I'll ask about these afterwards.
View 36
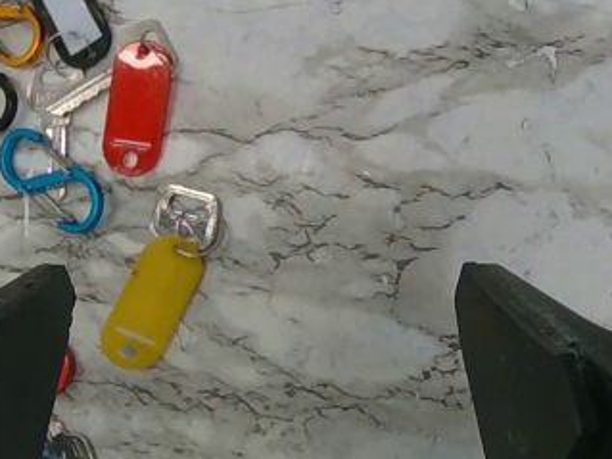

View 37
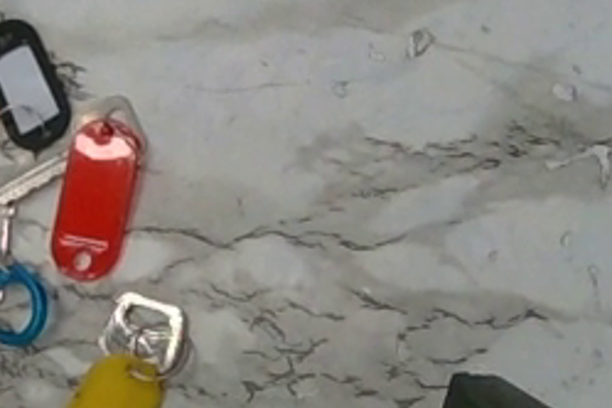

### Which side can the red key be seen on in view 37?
Left

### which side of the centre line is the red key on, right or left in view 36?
Left

